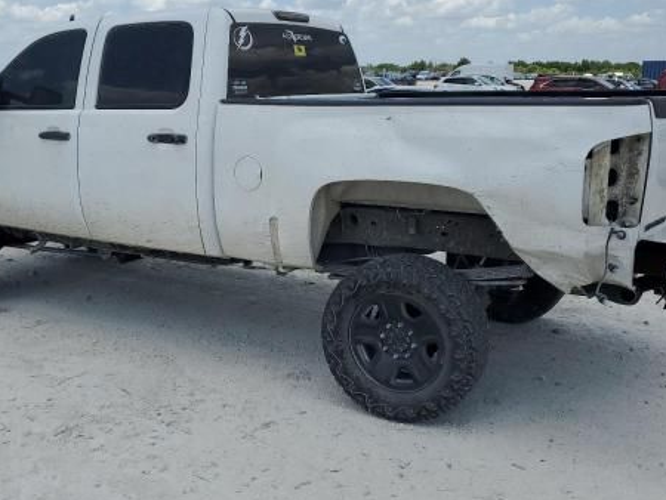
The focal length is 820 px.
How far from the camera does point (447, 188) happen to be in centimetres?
397

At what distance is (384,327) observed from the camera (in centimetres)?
414

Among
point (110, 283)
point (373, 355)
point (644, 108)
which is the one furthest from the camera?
point (110, 283)

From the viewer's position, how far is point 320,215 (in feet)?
14.2

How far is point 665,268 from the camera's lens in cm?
411

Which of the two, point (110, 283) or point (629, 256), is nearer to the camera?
point (629, 256)

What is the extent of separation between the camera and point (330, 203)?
4.38 m

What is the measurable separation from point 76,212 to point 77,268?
2165 mm

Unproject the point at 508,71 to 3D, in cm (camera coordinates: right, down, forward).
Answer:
(1186, -1208, 5566)

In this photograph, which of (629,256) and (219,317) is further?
(219,317)

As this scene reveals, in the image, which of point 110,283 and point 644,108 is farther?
point 110,283

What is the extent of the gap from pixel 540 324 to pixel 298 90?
2317 millimetres

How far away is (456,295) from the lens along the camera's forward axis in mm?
3918

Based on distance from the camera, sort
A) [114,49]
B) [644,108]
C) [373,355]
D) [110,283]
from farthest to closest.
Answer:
[110,283] → [114,49] → [373,355] → [644,108]

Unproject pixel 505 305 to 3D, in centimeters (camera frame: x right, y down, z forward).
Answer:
(116, 37, 561)

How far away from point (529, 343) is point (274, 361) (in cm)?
165

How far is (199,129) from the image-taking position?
14.8ft

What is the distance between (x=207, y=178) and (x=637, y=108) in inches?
87.0

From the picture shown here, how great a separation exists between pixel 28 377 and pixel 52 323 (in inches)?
41.8

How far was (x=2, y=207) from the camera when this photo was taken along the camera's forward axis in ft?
17.9

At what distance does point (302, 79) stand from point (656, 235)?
2297mm

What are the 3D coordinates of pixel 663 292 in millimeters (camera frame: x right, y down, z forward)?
(1698, 214, 4323)

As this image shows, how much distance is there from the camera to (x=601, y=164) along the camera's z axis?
11.8ft
